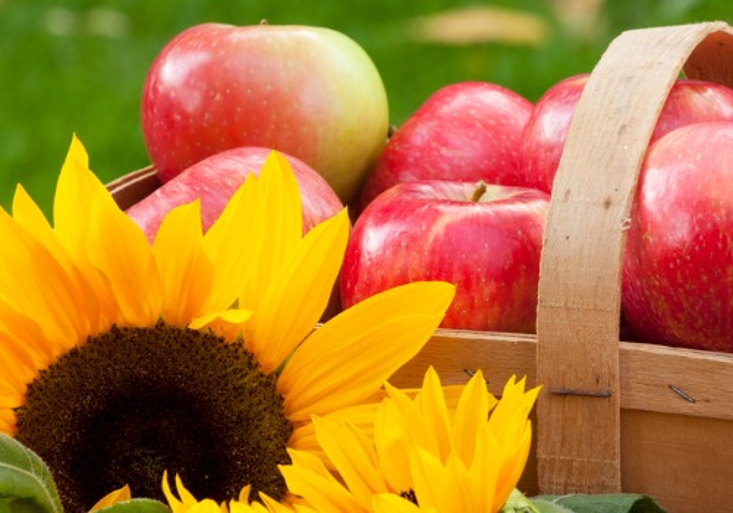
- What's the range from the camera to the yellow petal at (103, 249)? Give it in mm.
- Approximately 542 millimetres.
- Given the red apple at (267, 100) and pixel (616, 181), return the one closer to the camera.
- Pixel (616, 181).
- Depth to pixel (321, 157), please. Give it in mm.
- Approximately 696 millimetres.
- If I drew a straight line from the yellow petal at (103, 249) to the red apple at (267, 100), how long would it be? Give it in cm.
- Approximately 15.6 centimetres.
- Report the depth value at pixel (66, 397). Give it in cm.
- Approximately 54.5 centimetres.
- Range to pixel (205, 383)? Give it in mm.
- Approximately 543 millimetres.
